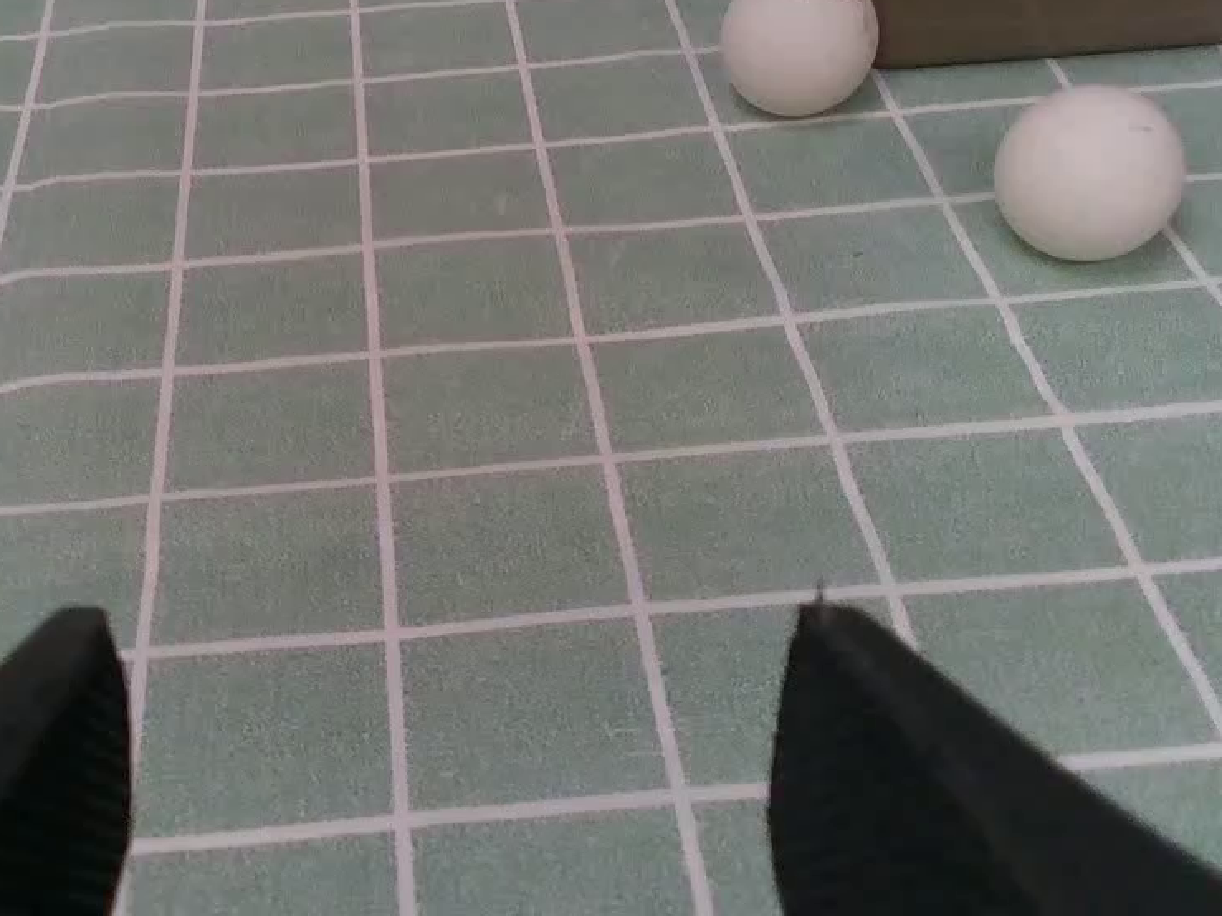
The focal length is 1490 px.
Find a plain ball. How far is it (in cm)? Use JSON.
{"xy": [1093, 152], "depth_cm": 33.3}
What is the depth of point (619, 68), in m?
0.427
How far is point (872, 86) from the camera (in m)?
0.411
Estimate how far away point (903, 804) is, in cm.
9.2
